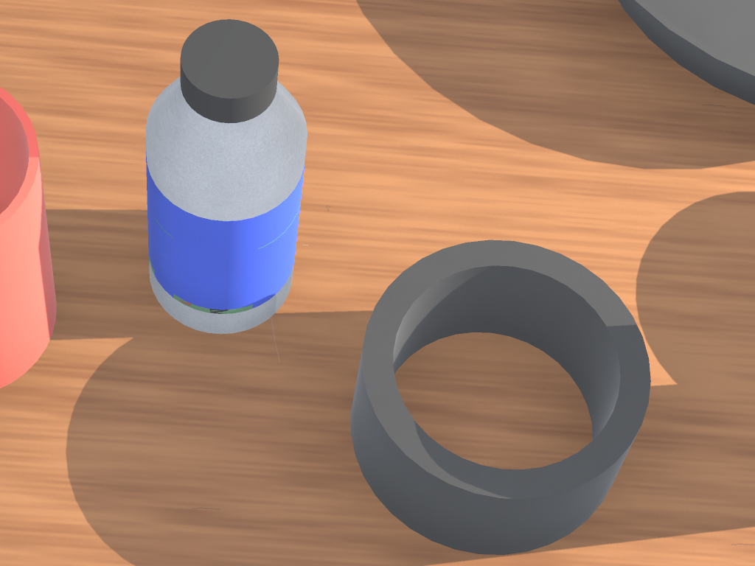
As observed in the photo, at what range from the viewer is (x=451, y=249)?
0.639 metres

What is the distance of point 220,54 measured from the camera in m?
0.571

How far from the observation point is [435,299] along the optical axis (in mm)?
644

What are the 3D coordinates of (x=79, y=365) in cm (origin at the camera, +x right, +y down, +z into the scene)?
(-10.5, 2.9, 65.8)

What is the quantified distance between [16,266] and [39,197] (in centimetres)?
2.4

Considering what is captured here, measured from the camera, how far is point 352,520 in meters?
0.638

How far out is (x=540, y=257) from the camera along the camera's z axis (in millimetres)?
641

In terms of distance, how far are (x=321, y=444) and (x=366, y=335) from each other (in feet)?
0.172

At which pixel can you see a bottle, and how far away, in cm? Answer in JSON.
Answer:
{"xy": [224, 181], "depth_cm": 58.8}

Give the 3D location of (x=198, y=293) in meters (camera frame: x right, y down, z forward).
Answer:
(-0.062, 0.004, 0.646)

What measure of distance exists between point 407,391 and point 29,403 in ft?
0.435

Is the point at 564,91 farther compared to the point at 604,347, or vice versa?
the point at 564,91

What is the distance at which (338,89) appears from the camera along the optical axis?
2.386 feet

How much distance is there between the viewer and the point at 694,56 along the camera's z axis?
2.348 ft

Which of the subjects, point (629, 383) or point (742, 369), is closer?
point (629, 383)

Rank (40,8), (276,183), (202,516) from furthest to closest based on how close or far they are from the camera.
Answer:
(40,8) → (202,516) → (276,183)

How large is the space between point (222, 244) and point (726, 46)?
24.8 centimetres

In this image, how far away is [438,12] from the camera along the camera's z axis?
0.751 metres
